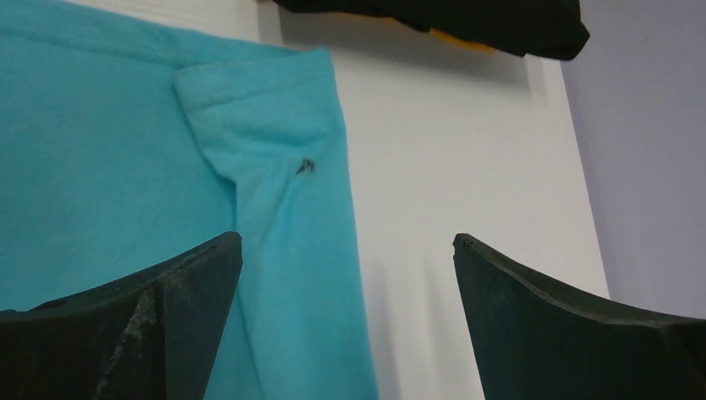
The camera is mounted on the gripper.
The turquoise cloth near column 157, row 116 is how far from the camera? 17.1 cm
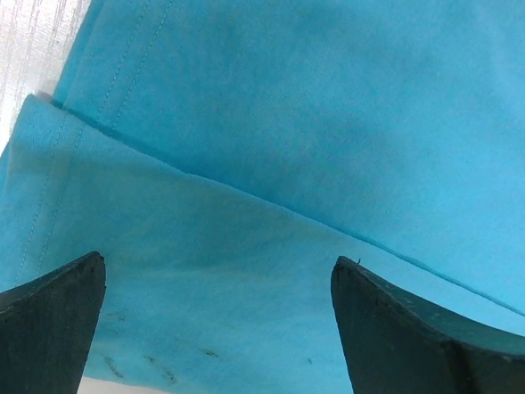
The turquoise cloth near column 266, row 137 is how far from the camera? 15.1 cm
